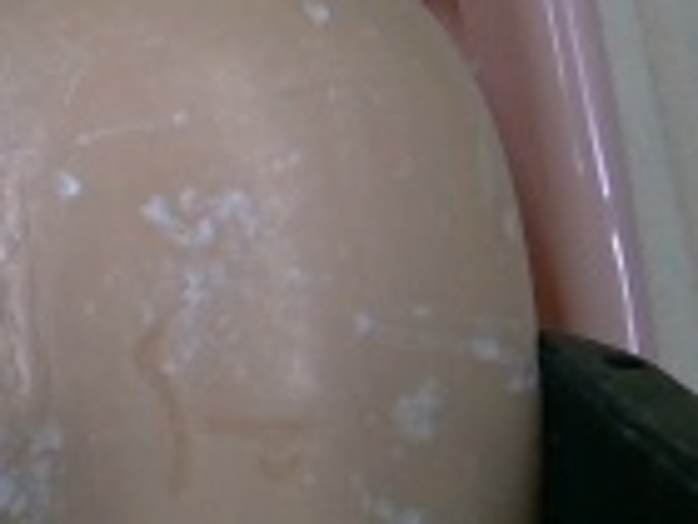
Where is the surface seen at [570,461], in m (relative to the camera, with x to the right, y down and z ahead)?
(0.016, 0.015, 0.088)

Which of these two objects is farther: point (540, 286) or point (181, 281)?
point (540, 286)

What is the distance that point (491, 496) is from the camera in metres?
0.083

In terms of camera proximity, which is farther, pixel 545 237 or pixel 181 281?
pixel 545 237

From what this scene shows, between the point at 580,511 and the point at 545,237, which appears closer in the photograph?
the point at 580,511

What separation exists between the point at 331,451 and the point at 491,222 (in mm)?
23

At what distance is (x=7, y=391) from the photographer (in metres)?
0.071

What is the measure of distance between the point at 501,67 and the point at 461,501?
6.2cm

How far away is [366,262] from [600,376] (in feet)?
0.077

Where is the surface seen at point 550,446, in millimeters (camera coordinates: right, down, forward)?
(15, 15, 91)

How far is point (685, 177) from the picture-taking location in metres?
0.165

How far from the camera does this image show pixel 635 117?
0.536 ft

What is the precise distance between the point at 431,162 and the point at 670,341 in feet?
0.299

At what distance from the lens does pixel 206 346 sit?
72 millimetres

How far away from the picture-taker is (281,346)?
0.242ft

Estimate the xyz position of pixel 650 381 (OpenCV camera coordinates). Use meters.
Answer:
(0.022, 0.009, 0.090)

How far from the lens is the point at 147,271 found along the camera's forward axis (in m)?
0.072

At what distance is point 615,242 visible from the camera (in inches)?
4.98

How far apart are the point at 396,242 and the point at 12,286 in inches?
1.06

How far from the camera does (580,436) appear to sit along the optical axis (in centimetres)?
8.7
